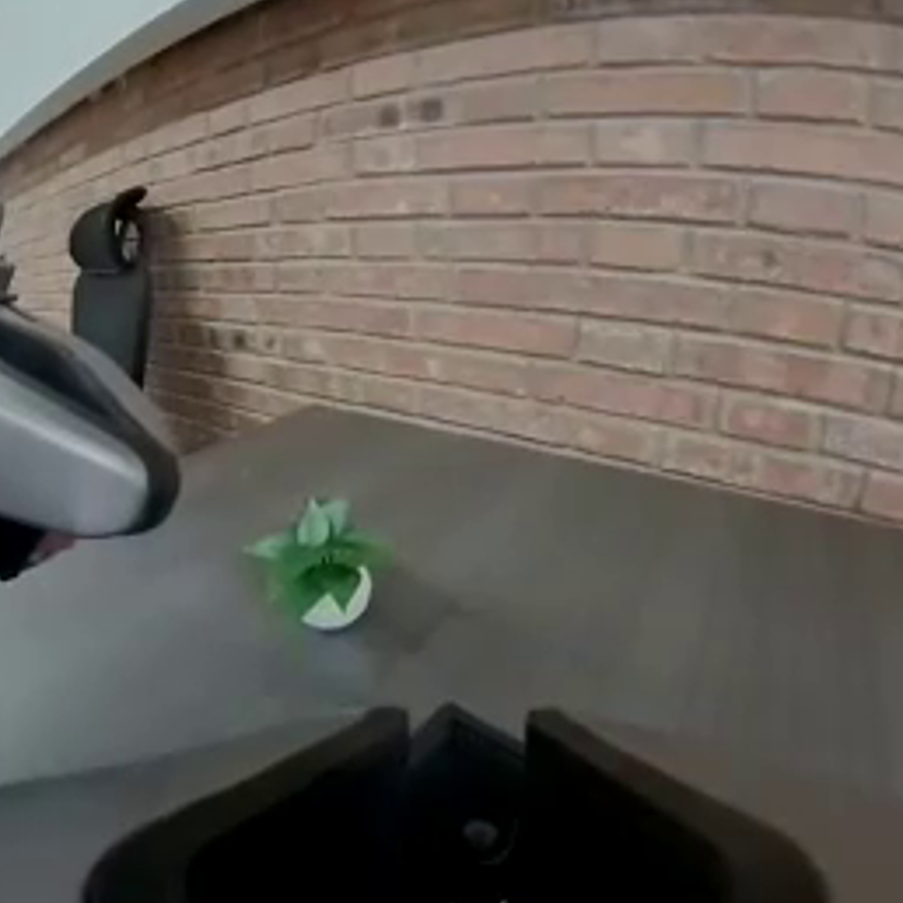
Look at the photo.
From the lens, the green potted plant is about 369 millimetres away.
